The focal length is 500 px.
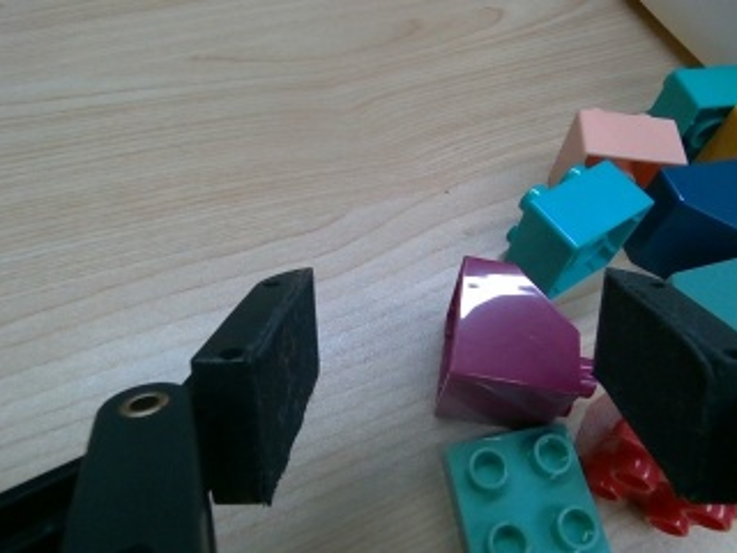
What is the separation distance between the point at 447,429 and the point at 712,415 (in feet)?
0.251

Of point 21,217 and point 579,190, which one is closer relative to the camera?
point 579,190

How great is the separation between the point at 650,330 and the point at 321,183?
12.3 cm

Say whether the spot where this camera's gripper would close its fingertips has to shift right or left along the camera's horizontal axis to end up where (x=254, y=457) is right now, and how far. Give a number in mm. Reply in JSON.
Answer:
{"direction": "left", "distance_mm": 35}

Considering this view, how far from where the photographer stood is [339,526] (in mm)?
120

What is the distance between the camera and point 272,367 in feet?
0.253

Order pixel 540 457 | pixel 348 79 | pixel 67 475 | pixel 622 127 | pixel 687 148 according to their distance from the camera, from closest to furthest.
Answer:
pixel 67 475 → pixel 540 457 → pixel 622 127 → pixel 687 148 → pixel 348 79

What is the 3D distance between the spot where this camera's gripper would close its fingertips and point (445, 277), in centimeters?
4.5

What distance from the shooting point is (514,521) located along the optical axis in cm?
10.6

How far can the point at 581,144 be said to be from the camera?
14.6 cm

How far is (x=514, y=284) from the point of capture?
11.8 cm

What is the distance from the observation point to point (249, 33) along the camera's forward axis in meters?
0.218

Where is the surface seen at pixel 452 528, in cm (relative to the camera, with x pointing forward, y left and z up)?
(11.9, -2.1, -6.1)

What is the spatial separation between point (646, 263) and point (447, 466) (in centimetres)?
9.5

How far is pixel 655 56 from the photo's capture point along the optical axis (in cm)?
21.7

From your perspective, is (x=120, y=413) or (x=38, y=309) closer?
(x=120, y=413)

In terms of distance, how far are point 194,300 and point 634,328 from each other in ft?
0.390

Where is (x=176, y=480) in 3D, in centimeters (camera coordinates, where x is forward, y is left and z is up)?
(5.6, 2.1, -2.2)

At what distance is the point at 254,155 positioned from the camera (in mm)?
181

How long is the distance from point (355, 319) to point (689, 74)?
0.141m

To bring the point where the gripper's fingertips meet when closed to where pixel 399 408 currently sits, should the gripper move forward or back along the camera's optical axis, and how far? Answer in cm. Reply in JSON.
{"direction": "forward", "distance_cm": 2.3}

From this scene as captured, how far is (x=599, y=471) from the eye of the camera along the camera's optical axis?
11.3 centimetres

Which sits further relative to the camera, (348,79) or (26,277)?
(348,79)

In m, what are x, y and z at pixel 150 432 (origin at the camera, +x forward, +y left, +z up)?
(0.064, 0.027, -0.019)

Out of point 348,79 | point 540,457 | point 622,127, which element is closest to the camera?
point 540,457

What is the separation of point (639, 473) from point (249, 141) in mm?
159

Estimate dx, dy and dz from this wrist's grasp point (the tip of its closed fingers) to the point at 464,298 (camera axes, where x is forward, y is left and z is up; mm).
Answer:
(4, -3, 3)
